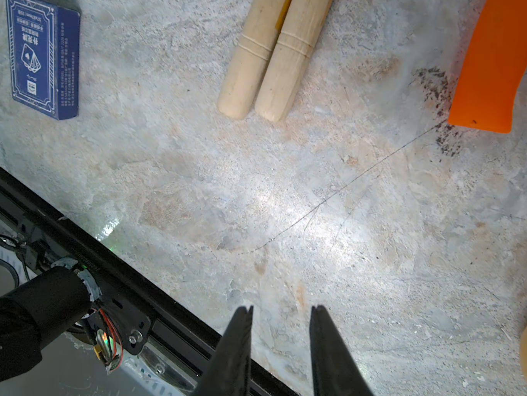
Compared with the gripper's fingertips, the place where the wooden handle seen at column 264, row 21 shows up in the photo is higher.
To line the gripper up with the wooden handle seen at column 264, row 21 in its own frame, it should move 0.3 inches left and 3.7 inches up.
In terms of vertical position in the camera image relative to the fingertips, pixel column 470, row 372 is further down.
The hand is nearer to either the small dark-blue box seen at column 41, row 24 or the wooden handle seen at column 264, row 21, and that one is the wooden handle.
